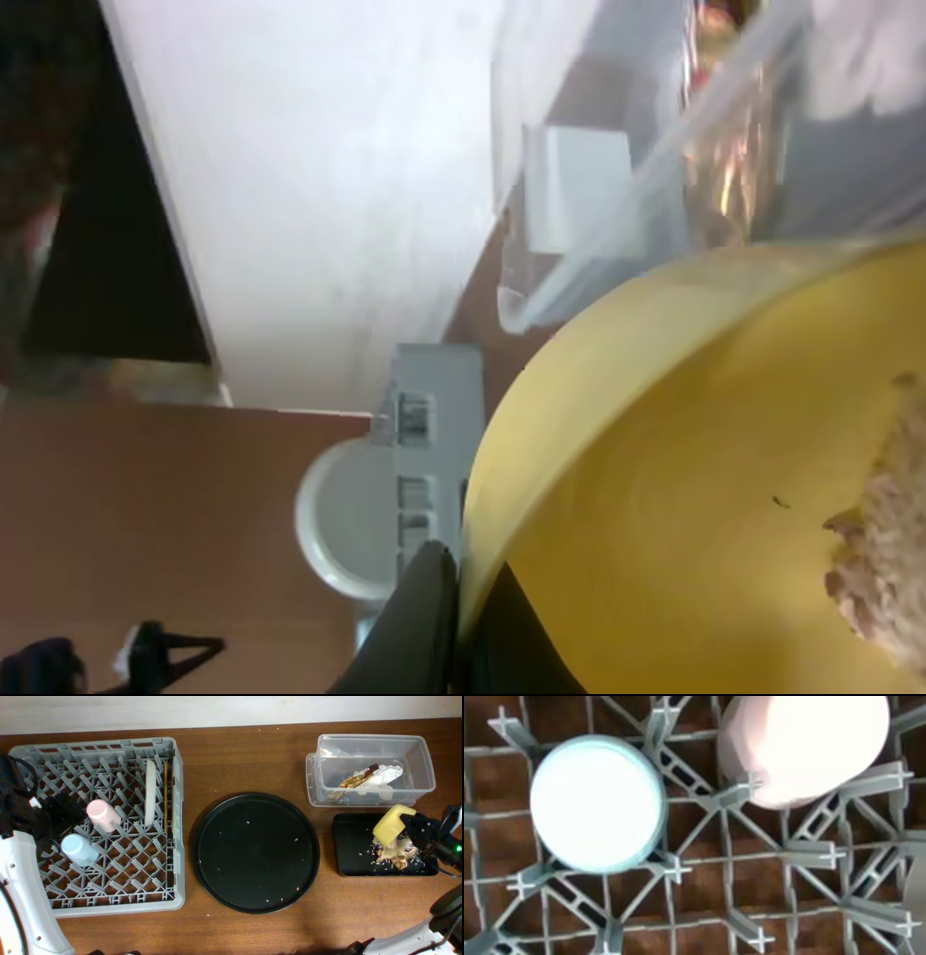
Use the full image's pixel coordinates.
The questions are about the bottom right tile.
Give me the depth of the blue cup at (598, 803). [centimetres]
Answer: About 24.9 centimetres.
Give me the depth of the surface at (839, 701). [centimetres]
Answer: About 26.4 centimetres.
Give me the depth of the surface at (713, 861). [centimetres]
Answer: About 35.3 centimetres.
Give me the depth of the surface at (902, 913). [centimetres]
Answer: About 28.8 centimetres.
Give me the depth of the surface at (617, 712). [centimetres]
Answer: About 34.9 centimetres.
